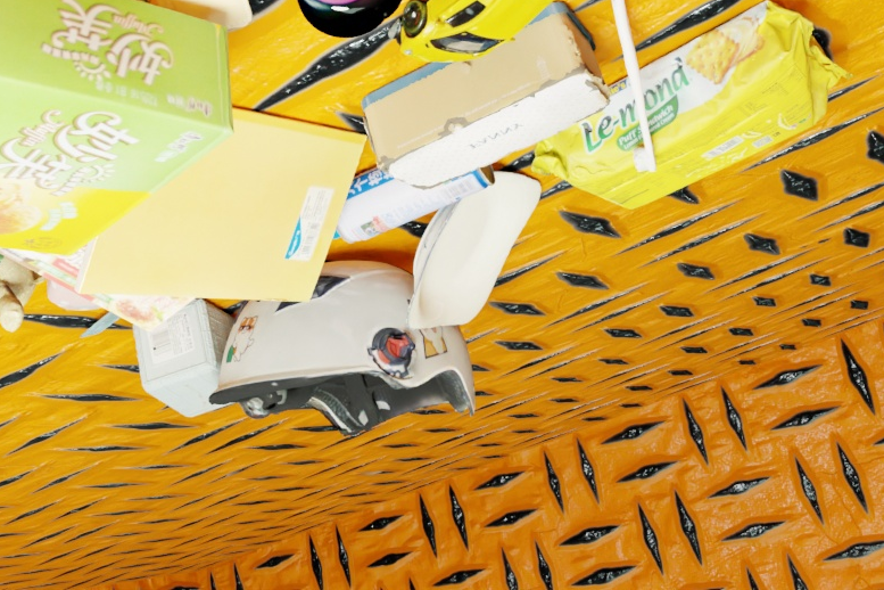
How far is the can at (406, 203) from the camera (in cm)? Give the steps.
Opposite edges: (336, 232), (489, 168)
Actual size ≈ 13.7 cm
Size in the image = √((489 − 336)² + (232 − 168)²) = 166 px
Focal length ≈ 1040 px
Distance from the camera = focal length × actual size ÷ size in the image = 1040 × 13.7 ÷ 166 = 85.8 cm
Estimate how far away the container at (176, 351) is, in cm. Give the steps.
Opposite edges: (192, 300), (192, 417)
Actual size ≈ 12.0 cm
Size in the image = 417 − 300 = 117 px
Distance from the camera = focal length × actual size ÷ size in the image = 1040 × 12.0 ÷ 117 = 106.7 cm
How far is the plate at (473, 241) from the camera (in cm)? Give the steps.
Opposite edges: (505, 171), (421, 329)
Actual size ≈ 16.7 cm
Size in the image = √((505 − 421)² + (329 − 171)²) = 179 px
Distance from the camera = focal length × actual size ÷ size in the image = 1040 × 16.7 ÷ 179 = 97.0 cm
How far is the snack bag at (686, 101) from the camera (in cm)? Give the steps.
Opposite edges: (533, 172), (810, 22)
Actual size ≈ 26.6 cm
Size in the image = √((810 − 533)² + (172 − 22)²) = 315 px
Distance from the camera = focal length × actual size ÷ size in the image = 1040 × 26.6 ÷ 315 = 87.8 cm
